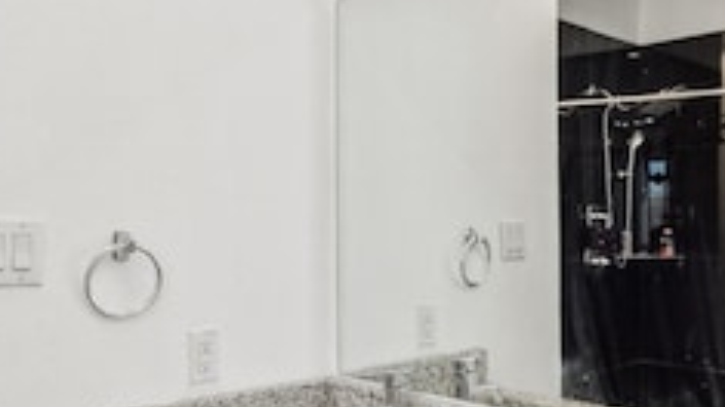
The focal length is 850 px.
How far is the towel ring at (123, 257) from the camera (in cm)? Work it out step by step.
Edge pixels: (150, 248), (96, 316)
Actual size ≈ 16.9 cm
Size in the image = √((150 - 96)² + (316 - 248)²) = 87 px
Depth = focal length × actual size / size in the image = 850 × 16.9 / 87 = 165.1 cm
